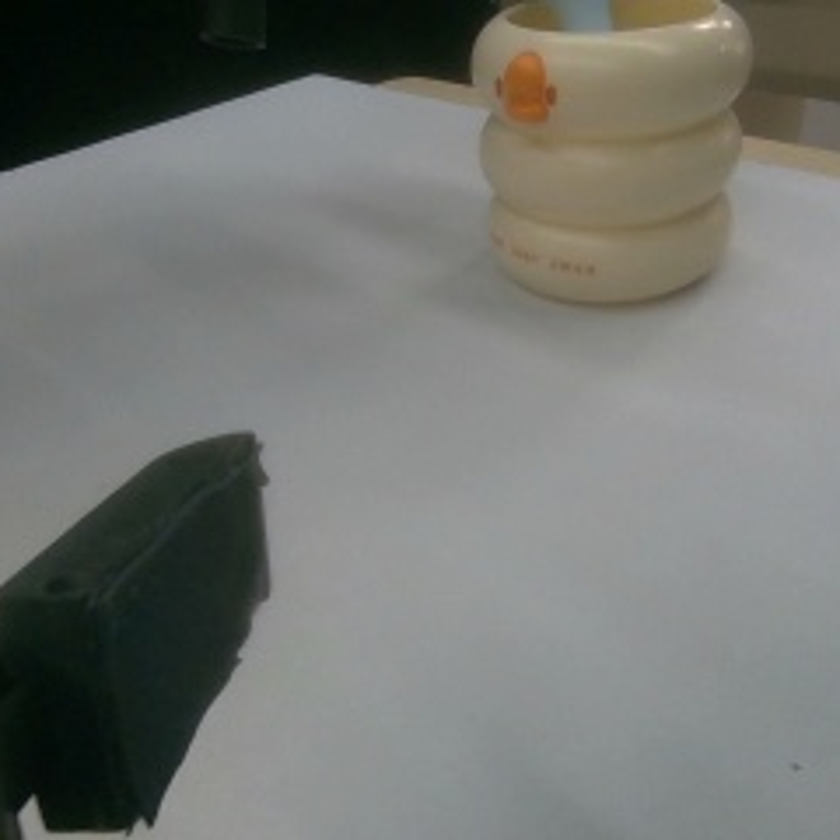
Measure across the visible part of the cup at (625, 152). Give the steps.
Actual size: about 9.6 cm
Edges: (481, 152), (740, 152)
Apparent size = 740 - 481 = 259 px
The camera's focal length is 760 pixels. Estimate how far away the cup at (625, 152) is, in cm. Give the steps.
Distance from the camera = focal length * actual size / apparent size = 760 * 9.6 / 259 = 28.2 cm
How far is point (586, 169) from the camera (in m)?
0.27
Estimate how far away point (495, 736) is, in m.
0.17
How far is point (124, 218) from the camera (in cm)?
40.0
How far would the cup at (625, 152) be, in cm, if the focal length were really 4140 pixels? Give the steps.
Distance from the camera = focal length * actual size / apparent size = 4140 * 9.6 / 259 = 153.5 cm
